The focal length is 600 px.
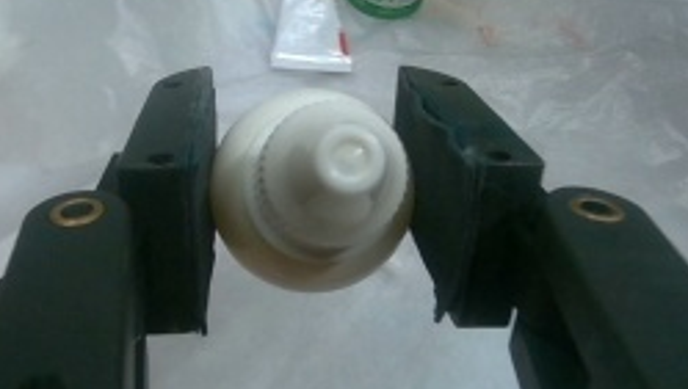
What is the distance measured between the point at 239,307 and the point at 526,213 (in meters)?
0.128

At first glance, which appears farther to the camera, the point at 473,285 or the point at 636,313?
the point at 473,285

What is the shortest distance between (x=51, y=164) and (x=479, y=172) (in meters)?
0.176

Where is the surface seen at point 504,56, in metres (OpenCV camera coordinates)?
(0.072, -0.063, 0.278)

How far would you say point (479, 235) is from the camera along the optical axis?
0.084 metres

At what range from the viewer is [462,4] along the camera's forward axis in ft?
0.963

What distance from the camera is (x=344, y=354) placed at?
19.1 centimetres

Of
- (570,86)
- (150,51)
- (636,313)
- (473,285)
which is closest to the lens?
(636,313)

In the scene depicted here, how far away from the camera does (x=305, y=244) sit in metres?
0.092

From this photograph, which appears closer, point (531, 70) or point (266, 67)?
point (266, 67)

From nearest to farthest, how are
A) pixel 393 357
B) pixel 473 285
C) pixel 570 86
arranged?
pixel 473 285 < pixel 393 357 < pixel 570 86

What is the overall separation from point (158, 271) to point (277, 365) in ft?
0.363

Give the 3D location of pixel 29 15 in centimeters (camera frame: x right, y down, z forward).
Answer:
(-13.5, -7.7, 24.0)

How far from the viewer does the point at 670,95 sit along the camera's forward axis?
279 mm

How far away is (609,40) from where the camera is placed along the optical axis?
0.296 m

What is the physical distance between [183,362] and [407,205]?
0.363ft

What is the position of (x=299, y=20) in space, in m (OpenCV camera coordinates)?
(-0.020, -0.077, 0.260)

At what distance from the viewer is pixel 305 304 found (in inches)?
7.76

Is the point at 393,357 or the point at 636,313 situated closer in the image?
the point at 636,313

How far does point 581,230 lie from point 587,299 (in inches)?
0.45

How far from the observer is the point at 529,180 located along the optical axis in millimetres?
82

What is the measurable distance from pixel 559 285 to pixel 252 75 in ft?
0.632

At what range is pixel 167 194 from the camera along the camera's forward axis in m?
0.078
